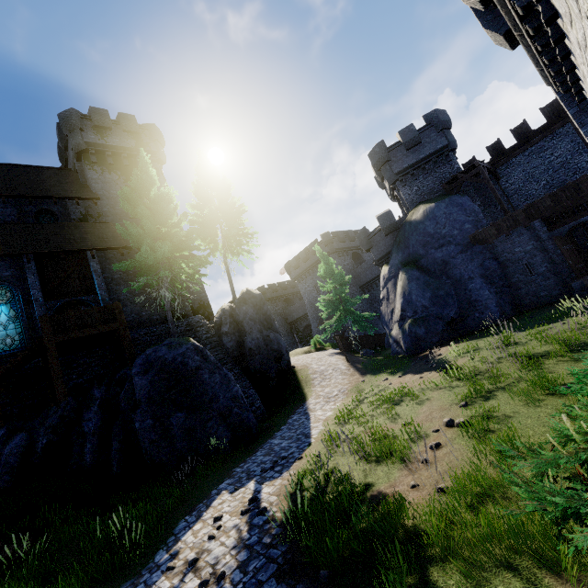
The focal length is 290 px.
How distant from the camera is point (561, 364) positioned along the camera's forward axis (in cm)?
853

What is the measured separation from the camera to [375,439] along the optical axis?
8742 millimetres

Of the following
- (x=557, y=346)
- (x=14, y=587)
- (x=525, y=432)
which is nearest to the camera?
(x=525, y=432)

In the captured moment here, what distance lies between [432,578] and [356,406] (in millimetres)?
9669

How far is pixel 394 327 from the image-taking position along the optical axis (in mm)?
23125

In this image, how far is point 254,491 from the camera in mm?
8555

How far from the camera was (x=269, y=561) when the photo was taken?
5.30 m

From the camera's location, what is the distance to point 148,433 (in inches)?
555

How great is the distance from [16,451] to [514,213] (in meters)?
28.1

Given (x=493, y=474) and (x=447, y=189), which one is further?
(x=447, y=189)

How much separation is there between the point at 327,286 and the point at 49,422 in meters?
21.7

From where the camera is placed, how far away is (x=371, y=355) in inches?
980

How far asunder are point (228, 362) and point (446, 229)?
18.1 meters

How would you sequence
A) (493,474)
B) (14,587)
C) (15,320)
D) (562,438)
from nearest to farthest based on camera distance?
1. (562,438)
2. (493,474)
3. (14,587)
4. (15,320)

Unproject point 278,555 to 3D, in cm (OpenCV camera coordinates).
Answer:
(-28, 478, 537)

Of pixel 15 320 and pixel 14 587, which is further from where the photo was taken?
pixel 15 320

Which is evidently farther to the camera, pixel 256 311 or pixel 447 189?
pixel 447 189

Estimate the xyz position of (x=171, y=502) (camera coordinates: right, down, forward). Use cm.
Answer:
(-439, 744, 1052)

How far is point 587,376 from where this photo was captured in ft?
18.9

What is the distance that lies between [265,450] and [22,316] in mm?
14684

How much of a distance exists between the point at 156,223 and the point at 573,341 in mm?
20327

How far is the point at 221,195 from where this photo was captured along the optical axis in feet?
72.2

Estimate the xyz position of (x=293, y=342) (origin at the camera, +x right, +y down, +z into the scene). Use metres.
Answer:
(-0.09, 9.30, 56.69)
